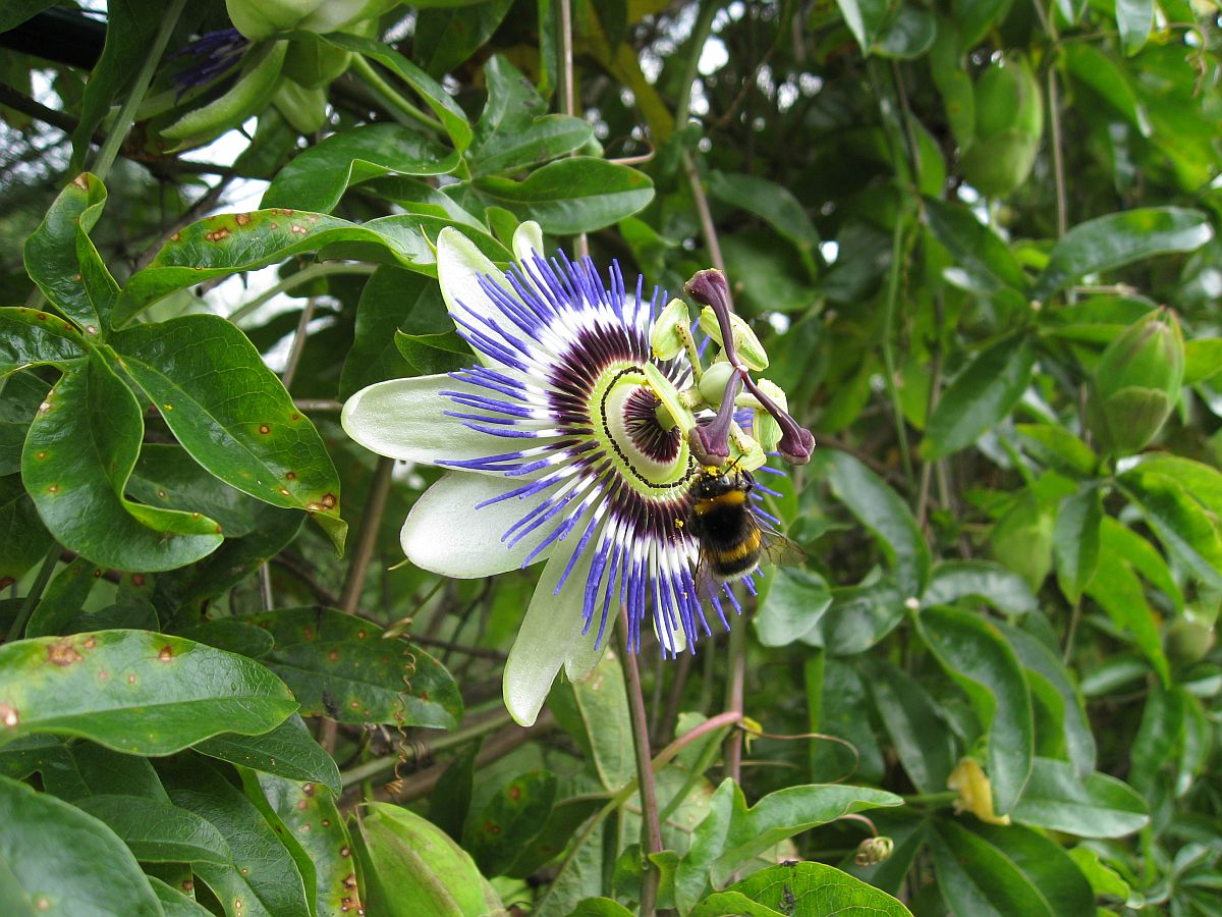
I want to know how far the dark green leaf seen at (x=234, y=414) is from the camera.
A. 1953 millimetres
B. 1014 millimetres
C. 273 millimetres
D. 526 millimetres
Answer:
C. 273 millimetres
Could you tell me how far apart the dark green leaf seen at (x=234, y=414) and the green leaf seen at (x=248, y=252) really are?
A. 27 millimetres
B. 17 millimetres
C. 7 millimetres
D. 11 millimetres
Answer:
A. 27 millimetres
What depth would a depth sensor at the camera report for the white flower petal seen at (x=550, y=637)?
A. 200 millimetres
B. 447 millimetres
C. 669 millimetres
D. 299 millimetres
Answer:
D. 299 millimetres
Depth reading at the green leaf seen at (x=248, y=252)?
A. 124 millimetres
B. 272 millimetres
C. 26 millimetres
D. 56 millimetres
Answer:
B. 272 millimetres
Do you think the surface at (x=310, y=484) or the surface at (x=1055, y=696) is closer to the camera?
A. the surface at (x=1055, y=696)
B. the surface at (x=310, y=484)
Answer:
B. the surface at (x=310, y=484)
What's the 3D distance the surface at (x=92, y=336) to the white flower petal seen at (x=550, y=637)?
A. 97 millimetres
B. 52 millimetres
C. 15 millimetres
D. 28 millimetres
Answer:
A. 97 millimetres
How far would I have to move to get from the surface at (x=310, y=484) to the surface at (x=520, y=676) in a straight line?
A. 25 millimetres
B. 53 millimetres
Answer:
B. 53 millimetres
